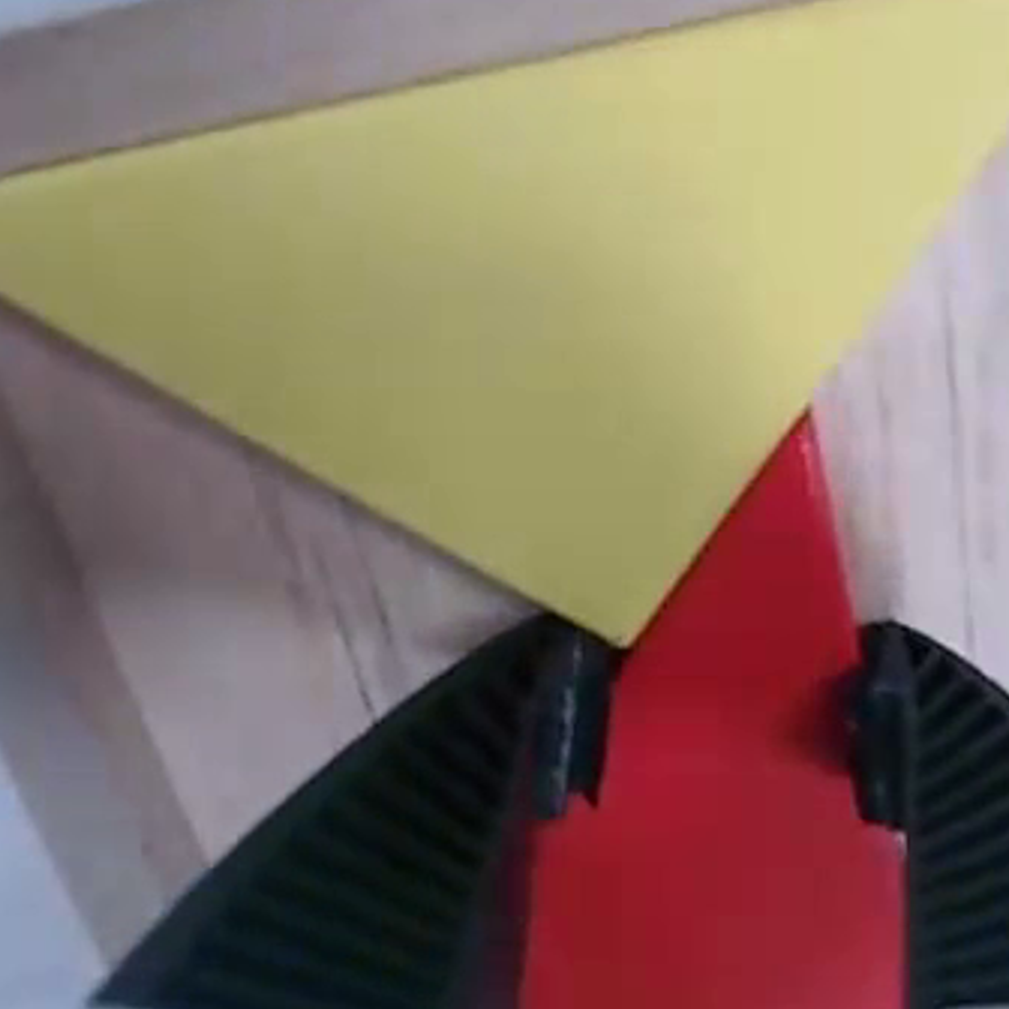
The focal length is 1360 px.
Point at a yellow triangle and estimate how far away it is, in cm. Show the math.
Pixel: (527, 301)
Edges: (502, 71), (627, 637)
Size in the image = √((627 - 502)² + (637 - 71)²) = 580 px
True size ≈ 5.9 cm
Depth = focal length · true size / size in the image = 1360 · 5.9 / 580 = 13.8 cm
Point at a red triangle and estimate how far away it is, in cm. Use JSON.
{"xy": [722, 908], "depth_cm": 16.2}
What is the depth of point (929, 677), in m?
0.123
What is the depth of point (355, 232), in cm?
12.7
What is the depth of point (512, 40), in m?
0.118
